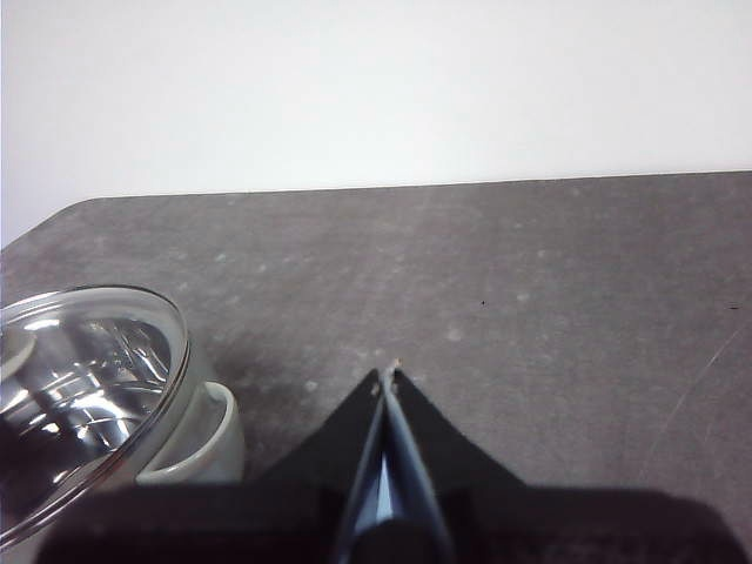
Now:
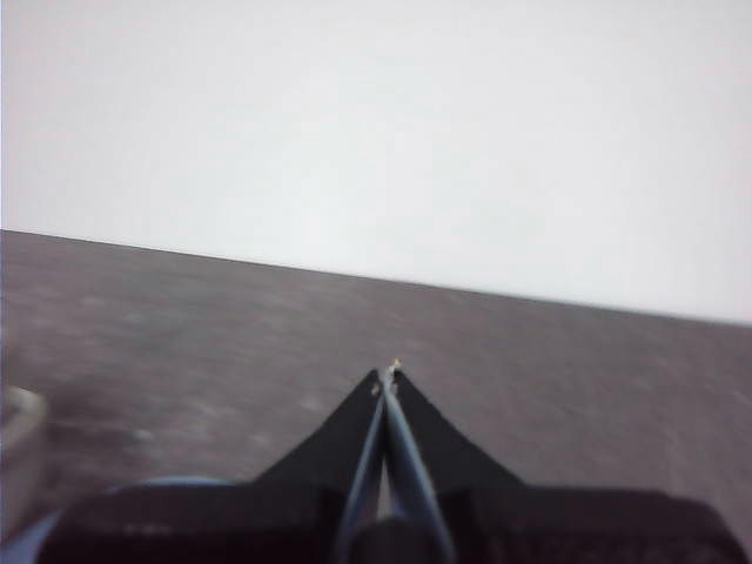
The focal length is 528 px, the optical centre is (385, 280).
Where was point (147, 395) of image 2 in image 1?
[302, 346]
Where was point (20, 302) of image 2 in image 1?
[162, 270]
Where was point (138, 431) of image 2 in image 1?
[307, 383]
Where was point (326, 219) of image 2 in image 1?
[421, 129]
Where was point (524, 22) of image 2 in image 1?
out of view
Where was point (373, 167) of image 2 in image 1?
[464, 62]
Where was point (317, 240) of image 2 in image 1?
[415, 153]
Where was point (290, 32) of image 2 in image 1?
out of view
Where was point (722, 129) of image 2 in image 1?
out of view
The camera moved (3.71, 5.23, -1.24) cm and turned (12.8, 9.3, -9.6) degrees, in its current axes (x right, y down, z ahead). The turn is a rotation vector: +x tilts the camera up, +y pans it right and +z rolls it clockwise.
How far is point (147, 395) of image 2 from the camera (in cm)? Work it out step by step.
Same point in image 1: (302, 346)
Lens distortion: small
With the camera's turn undone = (302, 346) rotated by (-12.8, -9.3, 9.6) degrees = (183, 452)
Shift in y = 452 − 395 = 57 px
Pixels from centre = 452 − 280 = 172 px
Depth = (focal length × move down − pixels from centre × move ahead) / shift = (528 × 5.23 − 172 × (-1.24)) / 57 = (2761.44 − (-213.28)) / 57 = 2974.72 / 57 = 52.2 cm
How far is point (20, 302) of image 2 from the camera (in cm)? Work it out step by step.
Same point in image 1: (162, 270)
Lens distortion: small
With the camera's turn undone = (162, 270) rotated by (-12.8, -9.3, 9.6) degrees = (44, 344)
Shift in y = 344 − 302 = 42 px
Pixels from centre = 344 − 280 = 64 px
Depth = (focal length × move down − pixels from centre × move ahead) / shift = (528 × 5.23 − 64 × (-1.24)) / 42 = (2761.44 − (-79.36)) / 42 = 2840.8 / 42 = 67.6 cm
